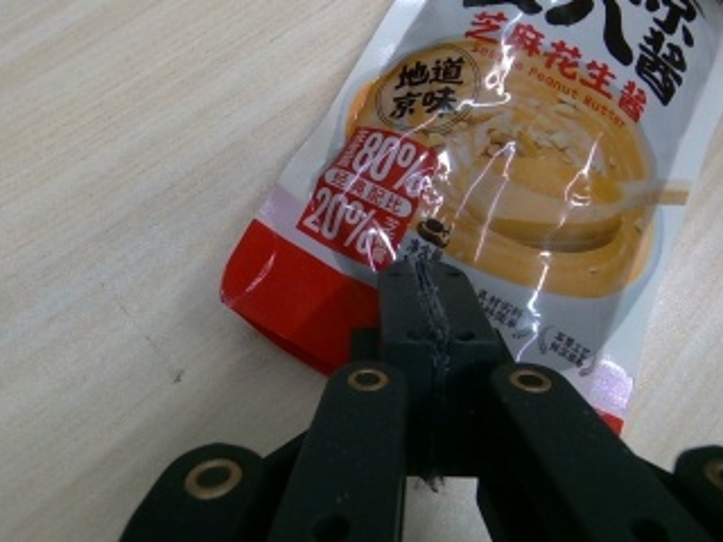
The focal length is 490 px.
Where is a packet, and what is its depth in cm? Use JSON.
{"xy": [500, 159], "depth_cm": 10.6}
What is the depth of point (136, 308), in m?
0.11
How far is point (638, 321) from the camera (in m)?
0.12
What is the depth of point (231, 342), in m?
0.11
